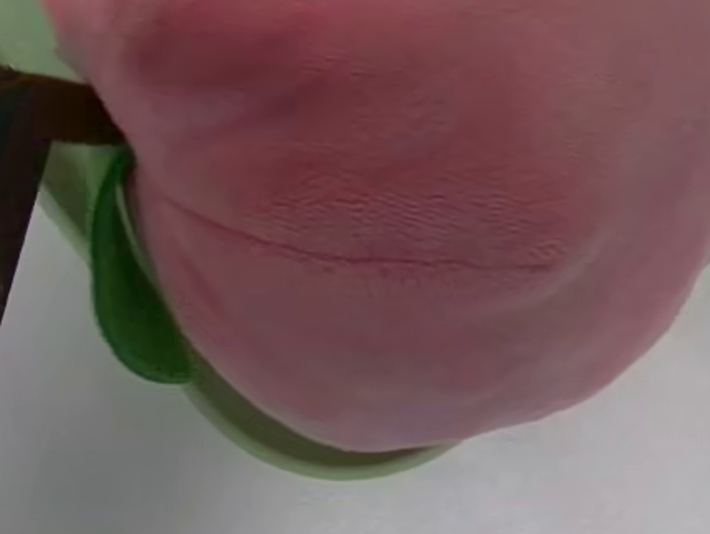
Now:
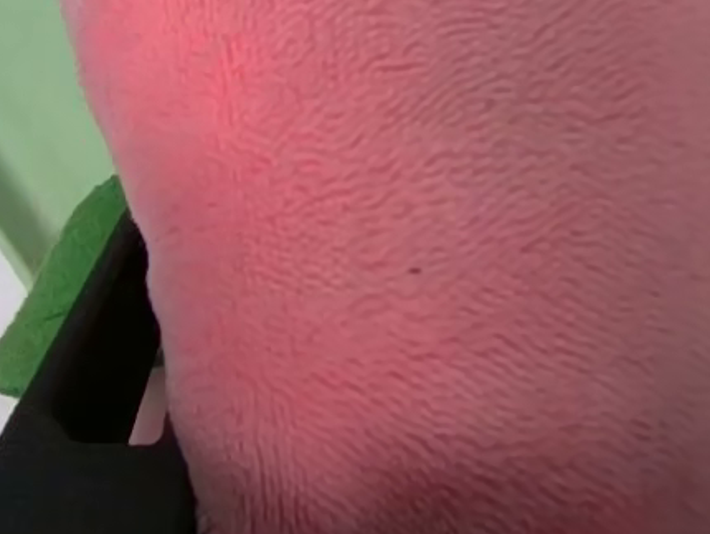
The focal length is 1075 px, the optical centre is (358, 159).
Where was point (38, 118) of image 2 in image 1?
out of view
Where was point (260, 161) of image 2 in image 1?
moved
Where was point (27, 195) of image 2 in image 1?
out of view
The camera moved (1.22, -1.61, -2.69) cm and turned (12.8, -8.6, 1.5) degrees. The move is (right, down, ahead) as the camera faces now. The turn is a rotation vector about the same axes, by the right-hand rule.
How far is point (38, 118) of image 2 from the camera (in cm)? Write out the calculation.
In image 1: out of view, so can't triangulate
Depth: about 25.2 cm
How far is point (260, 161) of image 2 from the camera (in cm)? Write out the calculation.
In image 1: it moved, so can't triangulate
Depth: about 7.5 cm
